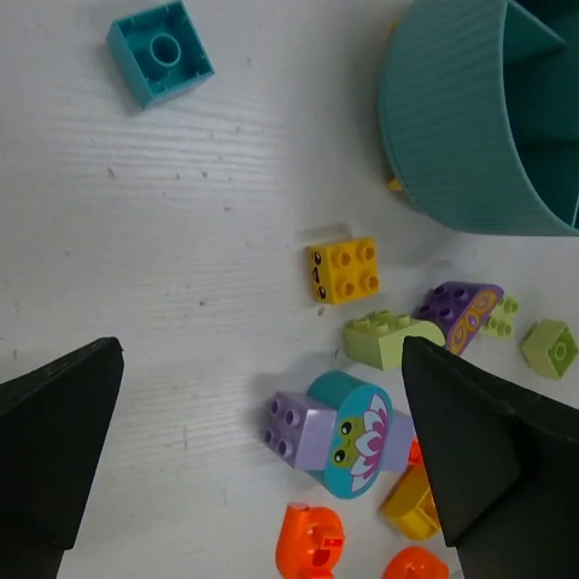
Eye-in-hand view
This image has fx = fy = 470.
Q1. One person says the yellow square brick near (341, 268) is left of the lime green rounded brick near (551, 350) in the camera view; another says right. Which word did the mistaken person use: left or right?
Options: left | right
A1. right

Q2. Would the lime green rounded brick near (551, 350) mostly fit inside a crop of the image's left half?
Options: no | yes
A2. no

Q3. Scanning the photo bottom row first and moving up, which gets encountered earlier, the yellow square brick near (341, 268) or the purple brick near (299, 431)?
Options: the purple brick | the yellow square brick
A3. the purple brick

